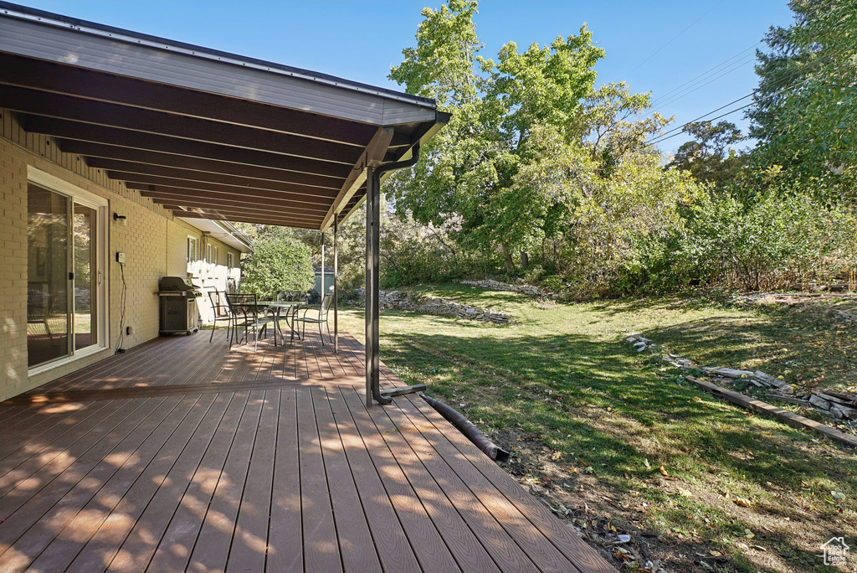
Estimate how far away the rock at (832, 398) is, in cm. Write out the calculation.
Edges: (812, 392), (856, 405)
Real span ≈ 45.0 cm
Span in the image = √((856 - 812)² + (405 - 392)²) = 46 px
Focal length ≈ 440 px
Distance = focal length · real span / span in the image = 440 · 45.0 / 46 = 430.4 cm
